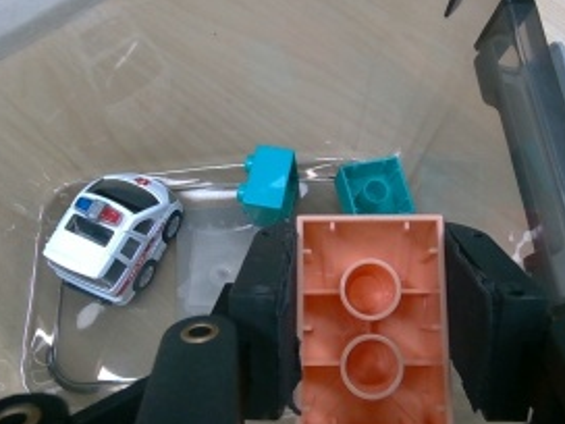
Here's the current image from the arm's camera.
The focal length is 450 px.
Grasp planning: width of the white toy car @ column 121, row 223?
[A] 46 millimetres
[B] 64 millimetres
A
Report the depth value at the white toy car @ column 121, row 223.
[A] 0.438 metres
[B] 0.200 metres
B
